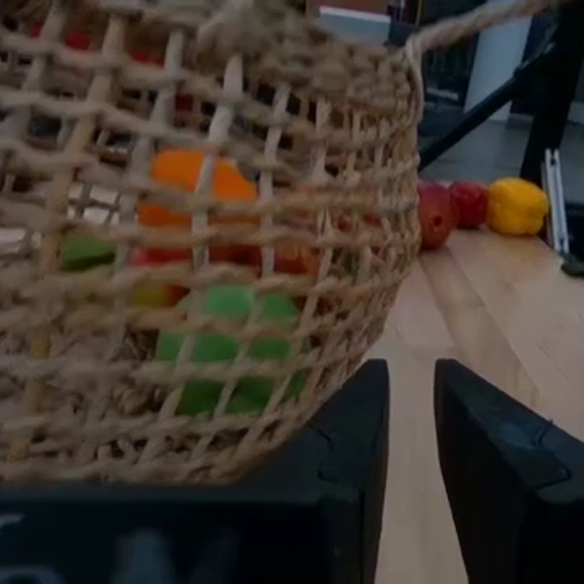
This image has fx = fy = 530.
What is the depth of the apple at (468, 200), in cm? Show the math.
Actual span ~ 6.1 cm
Edge pixels: (468, 182), (468, 227)
Span in the image = 227 - 182 = 45 px
Depth = focal length * actual span / span in the image = 530 * 6.1 / 45 = 71.8 cm
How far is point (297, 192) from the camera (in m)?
0.116
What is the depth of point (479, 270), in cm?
59.0
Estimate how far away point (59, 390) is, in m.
0.104
